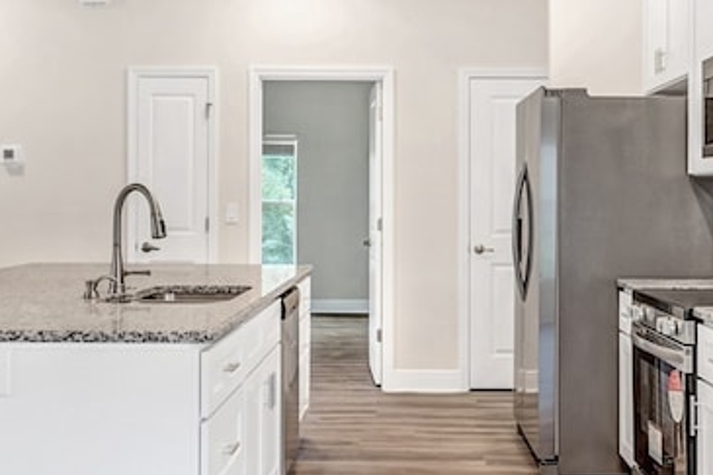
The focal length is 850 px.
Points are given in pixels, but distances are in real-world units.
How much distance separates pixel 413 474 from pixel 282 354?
924mm

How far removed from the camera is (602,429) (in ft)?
12.2

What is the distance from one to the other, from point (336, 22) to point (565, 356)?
9.34 ft

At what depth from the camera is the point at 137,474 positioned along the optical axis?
2210 mm

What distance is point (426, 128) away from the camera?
553cm

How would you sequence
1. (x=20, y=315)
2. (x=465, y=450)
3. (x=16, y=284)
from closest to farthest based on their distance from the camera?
(x=20, y=315)
(x=16, y=284)
(x=465, y=450)

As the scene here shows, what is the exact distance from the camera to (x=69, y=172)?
563 centimetres

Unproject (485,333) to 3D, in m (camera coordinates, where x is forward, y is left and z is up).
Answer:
(5.57, -0.85, -0.63)

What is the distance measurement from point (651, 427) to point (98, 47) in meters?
4.18

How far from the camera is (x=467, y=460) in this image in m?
4.09

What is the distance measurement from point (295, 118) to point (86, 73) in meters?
3.75

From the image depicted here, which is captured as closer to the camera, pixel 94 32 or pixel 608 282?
pixel 608 282

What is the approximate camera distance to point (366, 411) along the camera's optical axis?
506 cm

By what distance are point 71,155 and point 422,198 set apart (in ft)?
7.61

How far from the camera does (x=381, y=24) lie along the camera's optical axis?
551 centimetres

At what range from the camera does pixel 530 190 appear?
3879 mm

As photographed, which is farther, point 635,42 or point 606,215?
point 635,42

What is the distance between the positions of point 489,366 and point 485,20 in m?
2.28

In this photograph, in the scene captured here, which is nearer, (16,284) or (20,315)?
(20,315)

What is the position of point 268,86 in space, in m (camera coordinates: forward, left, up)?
(9.12, 0.94, 1.63)

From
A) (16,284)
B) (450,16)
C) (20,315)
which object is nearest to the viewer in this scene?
(20,315)

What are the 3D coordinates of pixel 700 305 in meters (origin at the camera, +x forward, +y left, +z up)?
(2.74, -1.13, -0.22)

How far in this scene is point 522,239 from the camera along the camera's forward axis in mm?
4023
